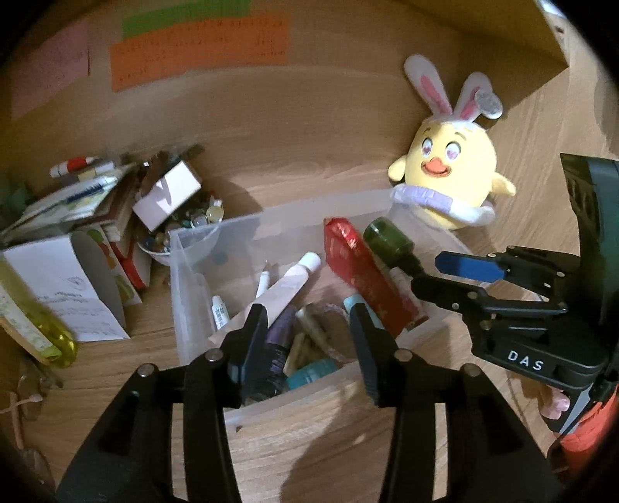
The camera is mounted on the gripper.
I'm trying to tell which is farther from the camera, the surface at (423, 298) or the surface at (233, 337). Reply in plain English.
From the camera's viewpoint, the farther of the surface at (423, 298) and the surface at (233, 337) is the surface at (423, 298).
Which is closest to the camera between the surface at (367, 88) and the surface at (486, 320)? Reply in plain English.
Measured from the camera, the closer of the surface at (367, 88) and the surface at (486, 320) is the surface at (486, 320).
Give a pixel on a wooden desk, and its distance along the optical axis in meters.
(309, 444), 0.139 m
